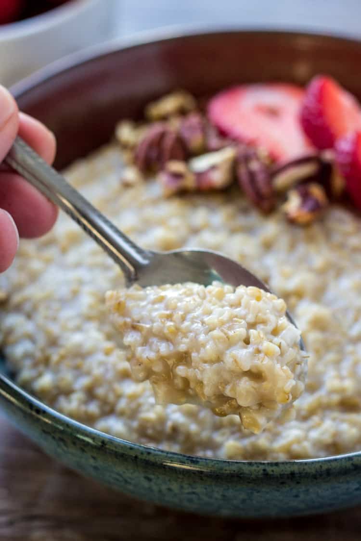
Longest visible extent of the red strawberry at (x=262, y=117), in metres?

0.046 m

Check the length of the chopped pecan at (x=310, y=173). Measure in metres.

0.027 m

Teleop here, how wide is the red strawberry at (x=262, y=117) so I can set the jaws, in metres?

0.027 m

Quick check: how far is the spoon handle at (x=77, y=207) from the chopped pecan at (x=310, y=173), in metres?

0.120 m

